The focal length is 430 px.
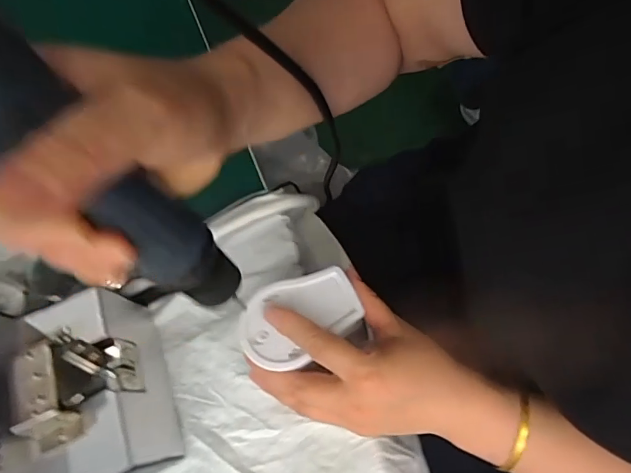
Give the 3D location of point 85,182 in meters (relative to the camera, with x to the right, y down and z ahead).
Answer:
(-0.071, -0.018, 0.139)

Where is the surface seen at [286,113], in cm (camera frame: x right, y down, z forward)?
(-1.6, -7.5, 25.4)

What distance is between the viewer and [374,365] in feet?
0.94

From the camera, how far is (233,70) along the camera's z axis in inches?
8.27

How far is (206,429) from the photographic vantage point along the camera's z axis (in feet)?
1.16

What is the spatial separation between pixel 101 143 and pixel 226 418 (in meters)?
0.27

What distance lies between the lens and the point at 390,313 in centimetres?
32.5

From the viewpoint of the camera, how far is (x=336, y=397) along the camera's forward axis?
0.30m

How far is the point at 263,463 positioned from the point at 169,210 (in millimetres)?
228

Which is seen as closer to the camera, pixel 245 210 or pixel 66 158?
pixel 66 158

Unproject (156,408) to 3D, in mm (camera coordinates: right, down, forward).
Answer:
(-122, 132, 355)

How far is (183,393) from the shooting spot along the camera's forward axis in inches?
14.37

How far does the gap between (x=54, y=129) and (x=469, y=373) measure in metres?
0.29

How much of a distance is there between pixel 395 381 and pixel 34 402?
219mm

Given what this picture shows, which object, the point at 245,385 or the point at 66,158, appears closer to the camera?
the point at 66,158

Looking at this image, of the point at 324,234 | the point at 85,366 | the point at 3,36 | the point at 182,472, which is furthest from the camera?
the point at 324,234

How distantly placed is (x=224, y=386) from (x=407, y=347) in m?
0.16

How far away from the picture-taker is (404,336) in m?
0.31

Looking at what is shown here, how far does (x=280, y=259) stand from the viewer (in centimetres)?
39.3

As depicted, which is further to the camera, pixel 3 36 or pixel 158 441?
pixel 158 441

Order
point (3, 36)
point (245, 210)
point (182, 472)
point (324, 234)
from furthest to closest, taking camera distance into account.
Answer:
point (324, 234) > point (245, 210) > point (182, 472) > point (3, 36)

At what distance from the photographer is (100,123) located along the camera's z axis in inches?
5.65

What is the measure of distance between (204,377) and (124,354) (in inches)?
2.79
